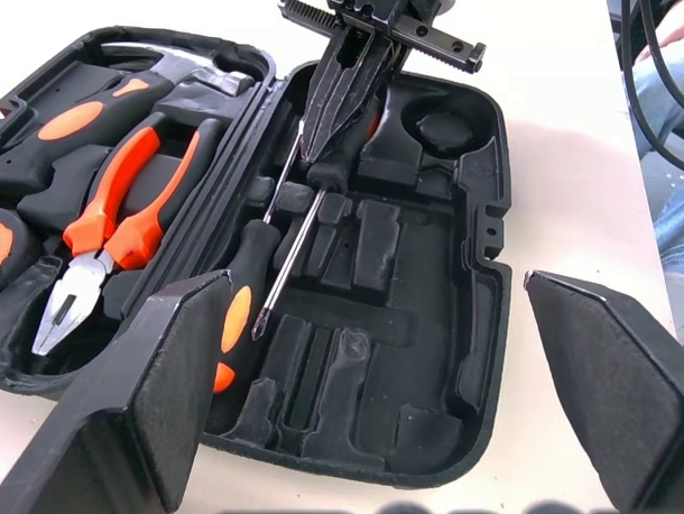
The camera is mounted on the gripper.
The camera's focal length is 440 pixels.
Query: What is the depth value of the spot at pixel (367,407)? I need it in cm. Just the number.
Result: 18.0
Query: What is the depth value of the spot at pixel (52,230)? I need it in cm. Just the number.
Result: 21.7
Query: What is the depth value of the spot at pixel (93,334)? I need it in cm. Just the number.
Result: 18.9
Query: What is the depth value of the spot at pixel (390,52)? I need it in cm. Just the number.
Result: 23.0
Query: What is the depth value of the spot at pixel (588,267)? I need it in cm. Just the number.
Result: 23.6
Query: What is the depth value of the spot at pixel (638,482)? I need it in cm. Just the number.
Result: 6.5
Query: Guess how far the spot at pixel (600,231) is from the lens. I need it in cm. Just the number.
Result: 25.1
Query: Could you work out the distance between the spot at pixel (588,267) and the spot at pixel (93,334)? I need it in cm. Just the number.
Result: 24.5
